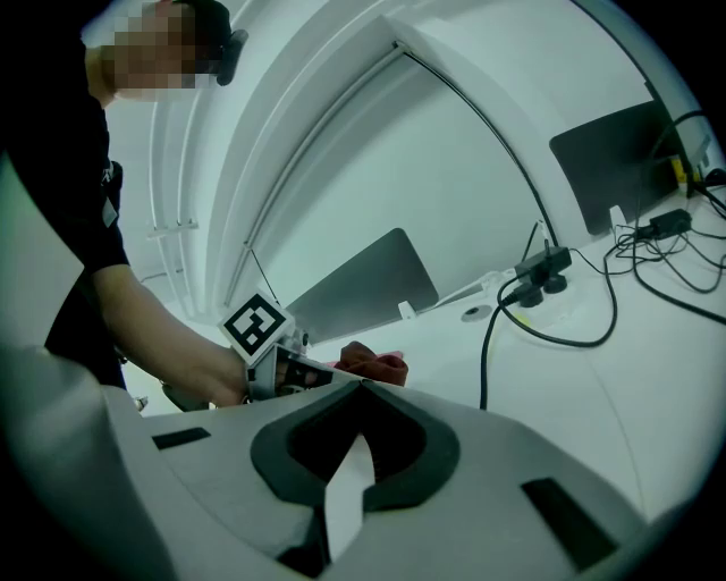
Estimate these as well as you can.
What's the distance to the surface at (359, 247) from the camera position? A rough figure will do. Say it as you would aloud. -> eight hundred thirty-eight millimetres
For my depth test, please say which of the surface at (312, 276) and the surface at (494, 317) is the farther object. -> the surface at (312, 276)
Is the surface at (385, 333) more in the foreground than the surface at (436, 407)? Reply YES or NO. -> NO
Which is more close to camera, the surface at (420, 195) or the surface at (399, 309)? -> the surface at (399, 309)
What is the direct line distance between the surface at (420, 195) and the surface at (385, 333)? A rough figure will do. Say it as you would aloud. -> five hundred forty-two millimetres
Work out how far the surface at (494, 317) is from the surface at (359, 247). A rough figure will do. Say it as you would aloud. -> seven hundred seventeen millimetres
